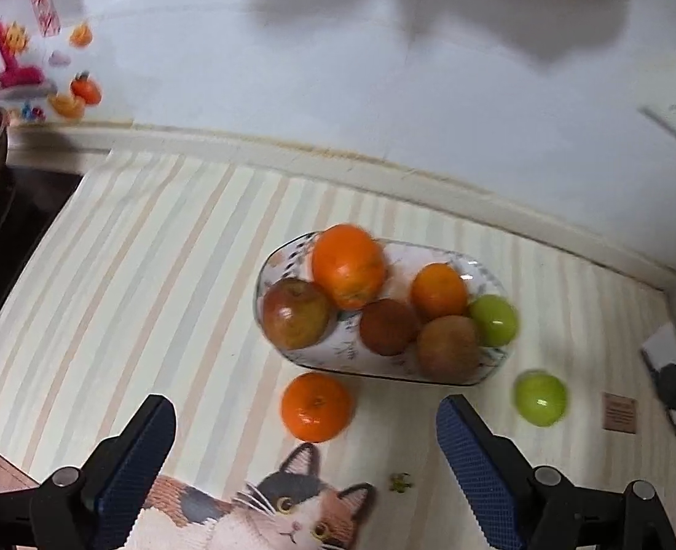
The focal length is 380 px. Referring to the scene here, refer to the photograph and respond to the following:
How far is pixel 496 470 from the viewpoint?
7.4cm

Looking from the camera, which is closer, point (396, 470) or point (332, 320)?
point (396, 470)

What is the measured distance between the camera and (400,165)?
47.0 centimetres

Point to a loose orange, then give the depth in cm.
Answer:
(316, 406), 30.1 cm

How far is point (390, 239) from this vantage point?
463 millimetres

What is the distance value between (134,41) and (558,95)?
1.623 ft

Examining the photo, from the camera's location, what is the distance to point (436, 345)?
32.6 centimetres

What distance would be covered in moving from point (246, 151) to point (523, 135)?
35.4 cm

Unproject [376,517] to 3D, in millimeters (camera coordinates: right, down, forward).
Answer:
(40, 221, 295)

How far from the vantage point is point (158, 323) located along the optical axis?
14.58 inches

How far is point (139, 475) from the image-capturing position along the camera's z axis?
76 mm

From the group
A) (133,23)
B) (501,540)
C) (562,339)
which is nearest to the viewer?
(501,540)

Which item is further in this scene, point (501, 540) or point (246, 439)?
point (246, 439)

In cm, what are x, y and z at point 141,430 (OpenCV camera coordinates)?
(-5.1, 4.1, 8.4)

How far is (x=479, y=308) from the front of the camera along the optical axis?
36.2 centimetres

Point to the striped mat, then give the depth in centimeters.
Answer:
[117,275], 39.5 centimeters

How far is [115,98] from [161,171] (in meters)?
0.139

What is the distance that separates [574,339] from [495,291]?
143 mm

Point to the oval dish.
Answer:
[267,270]

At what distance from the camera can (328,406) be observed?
303 mm
